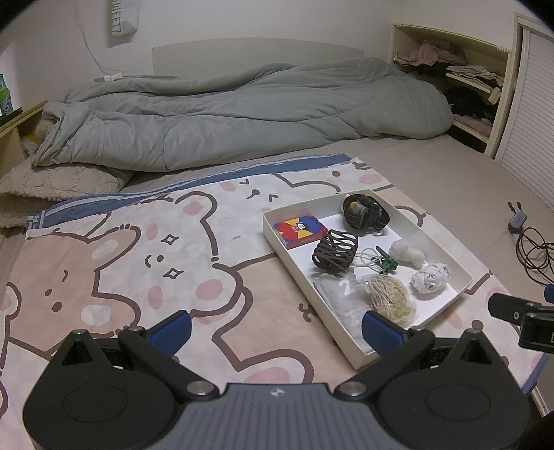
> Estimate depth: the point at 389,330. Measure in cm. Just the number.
10.7
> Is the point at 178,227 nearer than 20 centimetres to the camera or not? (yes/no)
No
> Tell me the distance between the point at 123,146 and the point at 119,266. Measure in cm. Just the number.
37.0
